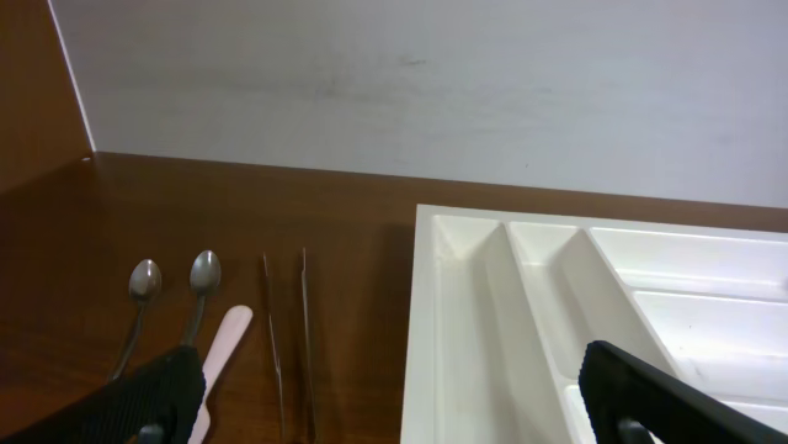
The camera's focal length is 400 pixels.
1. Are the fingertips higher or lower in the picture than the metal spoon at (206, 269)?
lower
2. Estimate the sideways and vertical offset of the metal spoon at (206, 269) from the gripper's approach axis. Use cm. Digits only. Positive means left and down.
[+17.7, +13.1]
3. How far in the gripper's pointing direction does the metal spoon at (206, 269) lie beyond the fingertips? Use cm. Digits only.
24.4
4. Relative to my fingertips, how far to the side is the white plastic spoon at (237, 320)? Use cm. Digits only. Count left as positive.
+13.3
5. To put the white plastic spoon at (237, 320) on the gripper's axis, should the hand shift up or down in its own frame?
down
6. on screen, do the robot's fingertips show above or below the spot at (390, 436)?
above
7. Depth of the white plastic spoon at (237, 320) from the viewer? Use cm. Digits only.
33.3
